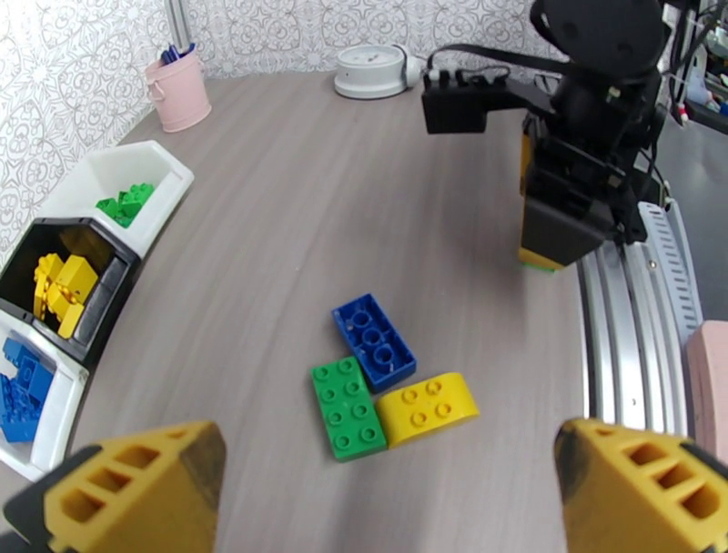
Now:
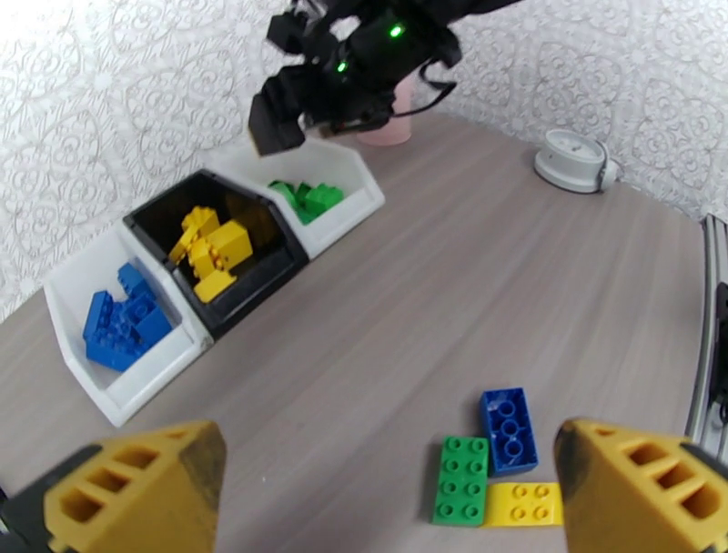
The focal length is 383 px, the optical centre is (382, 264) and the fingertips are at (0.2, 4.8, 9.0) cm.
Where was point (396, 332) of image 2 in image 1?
[236, 291]
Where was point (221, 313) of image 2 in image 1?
[85, 342]
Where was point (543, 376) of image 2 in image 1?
[392, 275]
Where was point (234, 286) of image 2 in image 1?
[86, 311]
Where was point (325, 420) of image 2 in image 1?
[204, 401]
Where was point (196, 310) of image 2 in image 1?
[63, 350]
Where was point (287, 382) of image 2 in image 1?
[160, 380]
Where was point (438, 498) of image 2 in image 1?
[330, 432]
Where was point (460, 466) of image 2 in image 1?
[337, 392]
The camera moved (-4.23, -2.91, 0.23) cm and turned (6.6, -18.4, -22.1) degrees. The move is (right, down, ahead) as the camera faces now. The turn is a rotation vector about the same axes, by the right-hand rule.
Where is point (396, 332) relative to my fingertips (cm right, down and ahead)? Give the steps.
Match in image 1: (236, 291)
Lens distortion: too large to triangulate
Estimated depth ≈ 32.8 cm
Right of the camera = (x - centre x) * depth / focal length = (396 - 382) * 32.8 / 383 = 1.2 cm
Down from the camera = (y - centre y) * depth / focal length = (332 - 264) * 32.8 / 383 = 5.8 cm
From the fingertips = (right, down, depth) - fingertips = (1.2, 5.8, 32.8) - (0.2, 4.8, 9.0) = (1.0, 1.0, 23.8) cm
Would the fingertips close on that exact spot? no
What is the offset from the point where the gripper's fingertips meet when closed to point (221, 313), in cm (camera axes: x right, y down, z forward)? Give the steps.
Match in image 1: (85, 342)
Lens distortion: too large to triangulate
Estimated depth ≈ 29.8 cm
Right of the camera ≈ -13.6 cm
Down from the camera ≈ 4.1 cm
From the fingertips = (right, down, depth) - fingertips = (-13.6, 4.1, 29.8) - (0.2, 4.8, 9.0) = (-13.8, -0.7, 20.8) cm
Would the fingertips close on that exact spot? no
